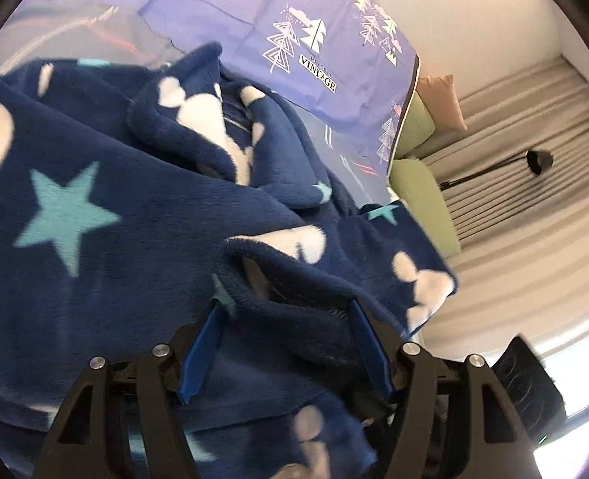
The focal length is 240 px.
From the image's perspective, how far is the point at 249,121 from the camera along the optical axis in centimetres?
20.3

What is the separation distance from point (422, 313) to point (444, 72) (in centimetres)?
147.8

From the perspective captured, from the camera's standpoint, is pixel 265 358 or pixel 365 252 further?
pixel 365 252

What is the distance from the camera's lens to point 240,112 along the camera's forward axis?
0.664ft

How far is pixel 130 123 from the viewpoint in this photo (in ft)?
0.315

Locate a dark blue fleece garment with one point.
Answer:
(96, 221)

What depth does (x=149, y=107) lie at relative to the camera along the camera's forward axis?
0.098 metres

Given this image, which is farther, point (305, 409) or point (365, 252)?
point (365, 252)

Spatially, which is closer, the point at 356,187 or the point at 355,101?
the point at 356,187

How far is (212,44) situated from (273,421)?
0.916 ft

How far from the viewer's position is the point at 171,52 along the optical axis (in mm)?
277

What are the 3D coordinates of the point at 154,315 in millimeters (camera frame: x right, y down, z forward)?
(-61, 33, 89)

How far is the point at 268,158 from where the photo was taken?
6.99 inches

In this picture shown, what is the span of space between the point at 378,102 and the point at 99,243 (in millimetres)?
978

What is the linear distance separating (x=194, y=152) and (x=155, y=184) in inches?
1.15

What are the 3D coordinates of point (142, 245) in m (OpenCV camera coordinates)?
(-0.070, 0.003, 0.096)

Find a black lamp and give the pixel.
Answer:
(536, 161)

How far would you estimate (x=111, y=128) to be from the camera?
92mm

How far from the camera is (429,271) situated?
0.734ft
